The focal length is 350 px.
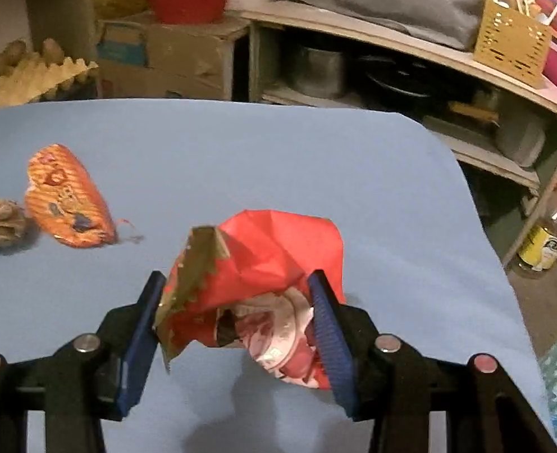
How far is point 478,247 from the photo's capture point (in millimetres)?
272

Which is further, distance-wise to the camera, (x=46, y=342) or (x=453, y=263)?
(x=453, y=263)

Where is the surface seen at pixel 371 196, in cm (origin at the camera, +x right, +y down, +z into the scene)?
(8.6, -2.6, 30.8)

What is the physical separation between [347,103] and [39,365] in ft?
2.68

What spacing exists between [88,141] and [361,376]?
13.91 inches

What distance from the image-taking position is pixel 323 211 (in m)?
0.29

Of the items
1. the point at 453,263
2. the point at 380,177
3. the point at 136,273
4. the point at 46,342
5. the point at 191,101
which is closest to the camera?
the point at 46,342

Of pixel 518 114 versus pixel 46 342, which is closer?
pixel 46 342

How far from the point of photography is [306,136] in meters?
0.37

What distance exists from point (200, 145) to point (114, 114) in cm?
12.9

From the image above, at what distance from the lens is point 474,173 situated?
99.5 centimetres

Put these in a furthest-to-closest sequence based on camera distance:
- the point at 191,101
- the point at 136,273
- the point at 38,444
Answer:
the point at 191,101 > the point at 136,273 > the point at 38,444

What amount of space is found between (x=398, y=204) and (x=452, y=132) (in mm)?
557

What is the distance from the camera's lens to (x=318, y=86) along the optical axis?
77.2 centimetres

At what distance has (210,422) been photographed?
161mm

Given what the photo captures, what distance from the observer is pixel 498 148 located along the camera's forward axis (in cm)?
70.5

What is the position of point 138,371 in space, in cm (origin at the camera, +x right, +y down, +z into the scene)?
(-3.3, 3.7, 7.5)

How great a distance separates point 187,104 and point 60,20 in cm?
56.9

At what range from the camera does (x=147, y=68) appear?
2.116ft

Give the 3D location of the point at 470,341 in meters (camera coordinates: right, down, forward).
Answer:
(0.136, 0.083, 0.207)

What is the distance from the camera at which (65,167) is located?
27.6cm

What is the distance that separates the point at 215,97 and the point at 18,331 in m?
0.55

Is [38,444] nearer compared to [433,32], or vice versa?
[38,444]
